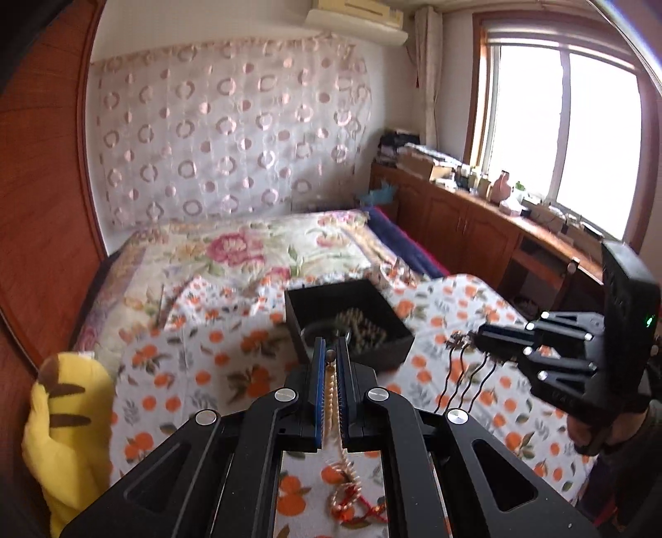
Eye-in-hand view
### Tell me how far into the scene point (258, 383) sits, measured from the camera. Answer in cm.
28cm

### Tell me how far into the scene point (193, 234) sits, measured from the camera. Answer in cm.
116cm

### Tell me how far into the scene point (361, 422) sits, measured from the camera. Answer in cm.
7cm

### Tell me how far into the scene point (306, 172) sits, measured from the camera. Answer in cm.
201cm

